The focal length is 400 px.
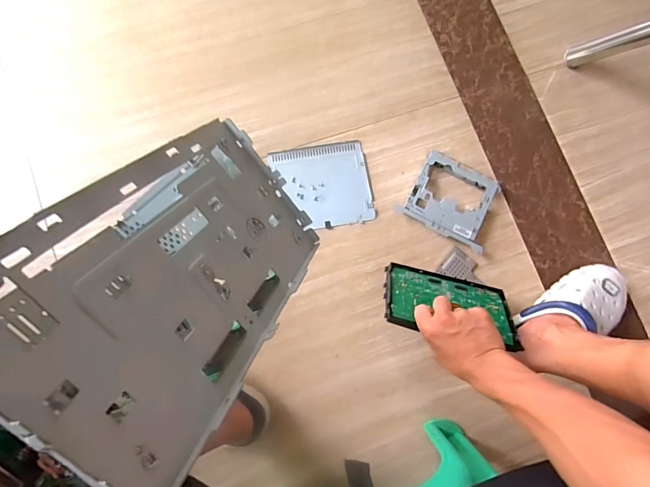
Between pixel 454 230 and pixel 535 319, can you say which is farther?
pixel 454 230

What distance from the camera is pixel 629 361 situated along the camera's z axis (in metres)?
0.460

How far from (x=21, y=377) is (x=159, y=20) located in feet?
2.635

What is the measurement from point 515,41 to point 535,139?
20.4 centimetres

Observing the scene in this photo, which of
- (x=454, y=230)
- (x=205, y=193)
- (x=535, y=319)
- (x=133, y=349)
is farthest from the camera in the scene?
(x=454, y=230)

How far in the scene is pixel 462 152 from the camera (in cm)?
74.3

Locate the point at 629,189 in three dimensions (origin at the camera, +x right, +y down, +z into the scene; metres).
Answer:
(0.571, -0.101, 0.745)

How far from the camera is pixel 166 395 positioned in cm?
16.5

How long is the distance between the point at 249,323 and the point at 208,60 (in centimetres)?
67.3

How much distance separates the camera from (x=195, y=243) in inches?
8.22

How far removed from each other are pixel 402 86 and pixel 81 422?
746mm

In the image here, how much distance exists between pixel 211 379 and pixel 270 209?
12.3cm

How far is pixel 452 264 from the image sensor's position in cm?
70.6

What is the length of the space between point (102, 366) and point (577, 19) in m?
0.986

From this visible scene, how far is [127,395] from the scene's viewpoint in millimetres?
152

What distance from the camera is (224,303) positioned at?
0.680ft

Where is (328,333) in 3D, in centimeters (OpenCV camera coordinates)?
(0.6, 15.7, 68.8)

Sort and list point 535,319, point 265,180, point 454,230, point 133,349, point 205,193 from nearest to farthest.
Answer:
point 133,349
point 205,193
point 265,180
point 535,319
point 454,230

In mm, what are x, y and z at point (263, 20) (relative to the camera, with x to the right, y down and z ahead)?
(-118, -426, 758)

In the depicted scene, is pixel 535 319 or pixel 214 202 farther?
pixel 535 319

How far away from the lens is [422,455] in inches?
25.92

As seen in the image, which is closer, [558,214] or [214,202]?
[214,202]

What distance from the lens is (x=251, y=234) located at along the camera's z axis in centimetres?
24.7
